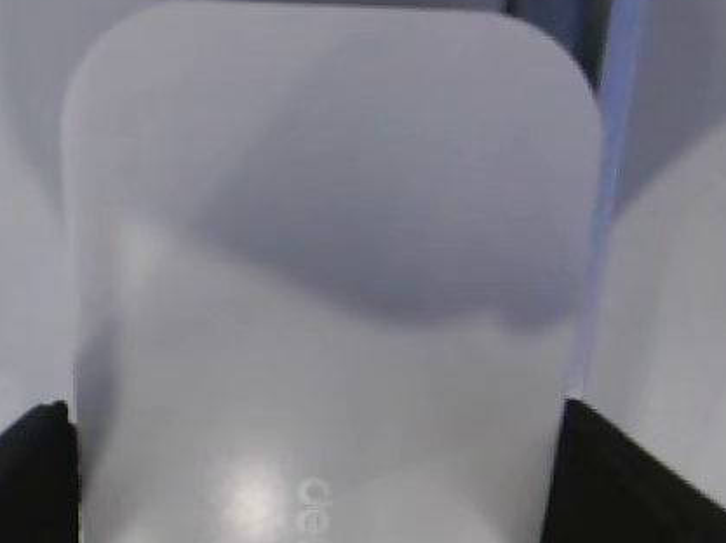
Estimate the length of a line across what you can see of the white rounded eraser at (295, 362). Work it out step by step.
Physical span ≈ 6.0 cm
Edges: (79, 362), (570, 362)
Span in pixels = 570 − 79 = 491 px
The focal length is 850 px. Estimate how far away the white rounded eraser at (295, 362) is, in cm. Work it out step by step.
Distance from the camera = focal length × physical span ÷ span in pixels = 850 × 6.0 ÷ 491 = 10.4 cm
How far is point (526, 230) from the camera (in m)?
0.099
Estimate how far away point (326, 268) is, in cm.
9.9
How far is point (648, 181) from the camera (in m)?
0.141
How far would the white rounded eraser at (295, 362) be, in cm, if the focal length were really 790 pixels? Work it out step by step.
Distance from the camera = focal length × physical span ÷ span in pixels = 790 × 6.0 ÷ 491 = 9.7 cm
